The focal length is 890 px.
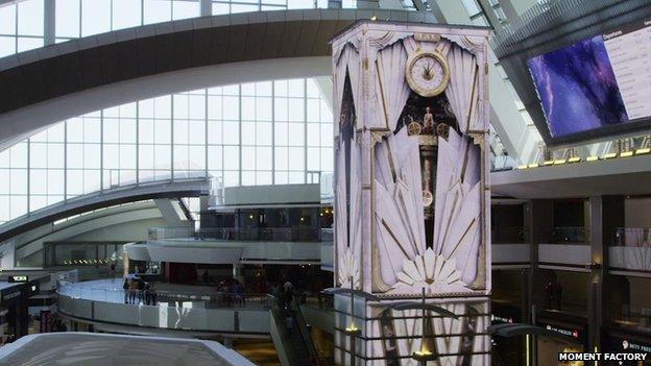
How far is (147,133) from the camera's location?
51.6 meters

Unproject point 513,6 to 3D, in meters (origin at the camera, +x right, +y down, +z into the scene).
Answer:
(4.72, -4.42, 22.31)

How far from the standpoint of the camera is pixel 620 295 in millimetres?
22125

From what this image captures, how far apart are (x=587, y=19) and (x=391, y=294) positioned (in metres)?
7.16

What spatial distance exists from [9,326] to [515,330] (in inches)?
727

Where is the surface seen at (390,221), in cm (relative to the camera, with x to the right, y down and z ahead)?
(145, 86, 1980)

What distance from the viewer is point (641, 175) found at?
18562 mm

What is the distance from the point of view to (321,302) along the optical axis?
24.0 meters

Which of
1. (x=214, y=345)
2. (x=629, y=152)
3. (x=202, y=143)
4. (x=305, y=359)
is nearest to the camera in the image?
(x=214, y=345)

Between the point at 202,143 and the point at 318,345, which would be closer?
the point at 318,345

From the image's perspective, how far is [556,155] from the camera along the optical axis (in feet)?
73.7

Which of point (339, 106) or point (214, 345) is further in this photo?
point (339, 106)

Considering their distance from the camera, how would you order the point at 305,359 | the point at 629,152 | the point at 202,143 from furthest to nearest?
1. the point at 202,143
2. the point at 305,359
3. the point at 629,152

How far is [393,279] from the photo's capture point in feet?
65.0

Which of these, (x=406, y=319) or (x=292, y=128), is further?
(x=292, y=128)

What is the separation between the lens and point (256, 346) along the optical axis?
34.4 meters

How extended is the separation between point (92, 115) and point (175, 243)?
1664cm

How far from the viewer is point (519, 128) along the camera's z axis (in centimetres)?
2612

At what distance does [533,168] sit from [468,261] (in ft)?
10.7

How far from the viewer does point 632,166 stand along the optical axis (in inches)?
716

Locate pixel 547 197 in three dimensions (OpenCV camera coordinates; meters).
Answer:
(6.39, 0.42, 25.66)

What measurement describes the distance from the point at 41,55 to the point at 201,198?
24114 millimetres

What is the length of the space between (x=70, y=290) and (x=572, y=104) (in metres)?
21.4
